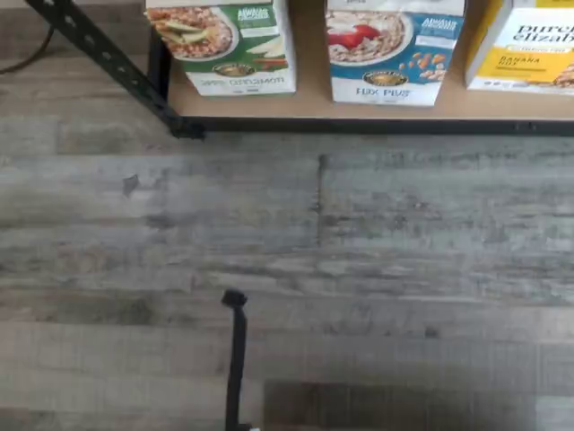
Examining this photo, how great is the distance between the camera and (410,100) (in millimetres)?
652

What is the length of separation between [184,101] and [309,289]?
0.303m

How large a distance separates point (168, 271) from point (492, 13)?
522 mm

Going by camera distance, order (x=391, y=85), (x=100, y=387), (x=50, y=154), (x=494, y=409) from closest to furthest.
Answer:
(x=391, y=85), (x=494, y=409), (x=100, y=387), (x=50, y=154)

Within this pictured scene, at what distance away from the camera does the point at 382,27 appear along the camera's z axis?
1.669 ft

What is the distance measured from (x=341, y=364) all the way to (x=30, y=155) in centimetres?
55.4

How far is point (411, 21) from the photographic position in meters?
0.494

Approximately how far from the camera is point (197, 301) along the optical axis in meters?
0.763

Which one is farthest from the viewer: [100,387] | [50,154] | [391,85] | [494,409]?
[50,154]

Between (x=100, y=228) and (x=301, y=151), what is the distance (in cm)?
31.4

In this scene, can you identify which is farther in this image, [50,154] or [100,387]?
[50,154]

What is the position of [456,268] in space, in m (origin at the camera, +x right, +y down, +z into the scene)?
(0.215, 0.058, 0.721)

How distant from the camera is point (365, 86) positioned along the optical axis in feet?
2.053

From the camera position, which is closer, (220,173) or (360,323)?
(360,323)

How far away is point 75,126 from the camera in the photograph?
2.687ft

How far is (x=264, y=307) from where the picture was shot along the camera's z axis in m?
0.749

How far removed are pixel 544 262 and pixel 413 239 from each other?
0.553ft

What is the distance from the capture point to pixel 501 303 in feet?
2.328

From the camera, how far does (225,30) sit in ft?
1.771

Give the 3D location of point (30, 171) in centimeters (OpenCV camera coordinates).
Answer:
(-39.6, -8.1, 81.9)

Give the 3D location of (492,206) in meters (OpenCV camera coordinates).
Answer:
(0.265, -0.024, 0.726)

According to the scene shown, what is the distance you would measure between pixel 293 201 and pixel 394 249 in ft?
0.505

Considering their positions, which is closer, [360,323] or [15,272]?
[360,323]
